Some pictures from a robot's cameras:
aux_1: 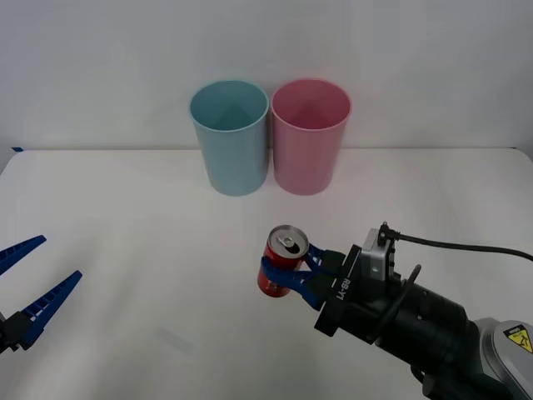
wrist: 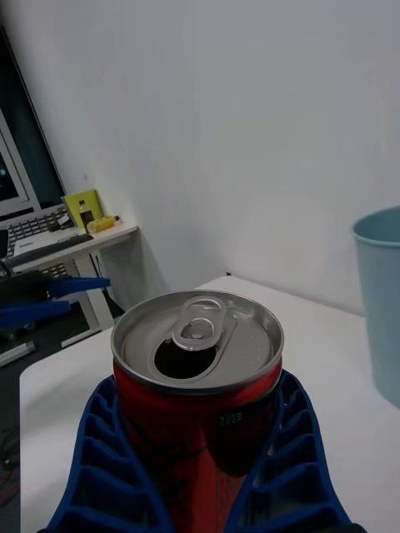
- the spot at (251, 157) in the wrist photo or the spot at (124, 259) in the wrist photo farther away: spot at (124, 259) in the wrist photo
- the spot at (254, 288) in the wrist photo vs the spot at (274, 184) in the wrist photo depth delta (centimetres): 15.3
